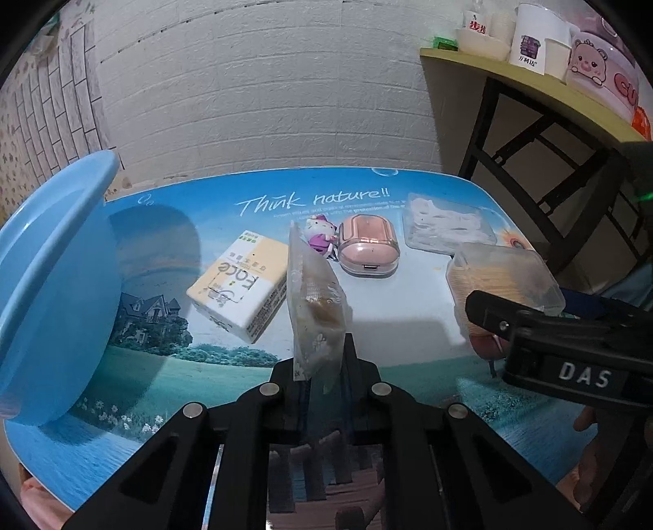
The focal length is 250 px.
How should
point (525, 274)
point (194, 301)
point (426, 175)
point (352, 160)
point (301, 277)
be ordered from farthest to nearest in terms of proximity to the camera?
1. point (352, 160)
2. point (426, 175)
3. point (525, 274)
4. point (194, 301)
5. point (301, 277)

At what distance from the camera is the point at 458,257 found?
0.18m

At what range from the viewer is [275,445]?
0.327 feet

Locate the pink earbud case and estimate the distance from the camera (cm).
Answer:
(369, 251), 15.5 cm

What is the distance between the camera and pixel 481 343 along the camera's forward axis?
13.8 centimetres

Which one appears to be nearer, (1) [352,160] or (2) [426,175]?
(2) [426,175]

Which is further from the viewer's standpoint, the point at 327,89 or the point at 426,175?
the point at 327,89

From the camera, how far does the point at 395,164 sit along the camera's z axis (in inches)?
26.75

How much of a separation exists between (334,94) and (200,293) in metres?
0.61

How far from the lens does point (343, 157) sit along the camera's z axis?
26.05 inches

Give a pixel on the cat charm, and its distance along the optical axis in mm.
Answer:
[320, 239], 171 mm

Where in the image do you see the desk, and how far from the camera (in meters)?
(408, 326), 0.147 meters

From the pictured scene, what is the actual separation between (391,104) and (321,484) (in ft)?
2.39

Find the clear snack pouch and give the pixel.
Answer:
[314, 298]

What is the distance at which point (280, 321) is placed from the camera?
5.78 inches

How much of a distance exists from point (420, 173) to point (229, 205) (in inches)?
9.11

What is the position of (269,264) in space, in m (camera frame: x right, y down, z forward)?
(-0.034, -0.007, 0.146)

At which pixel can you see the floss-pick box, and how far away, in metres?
(447, 228), 0.185 metres

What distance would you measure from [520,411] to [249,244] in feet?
0.68

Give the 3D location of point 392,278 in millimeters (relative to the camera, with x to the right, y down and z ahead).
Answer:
(46, 1, 171)

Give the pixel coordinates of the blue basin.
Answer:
[53, 294]

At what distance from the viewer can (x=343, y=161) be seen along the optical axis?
670 millimetres

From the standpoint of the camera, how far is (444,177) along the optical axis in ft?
0.95
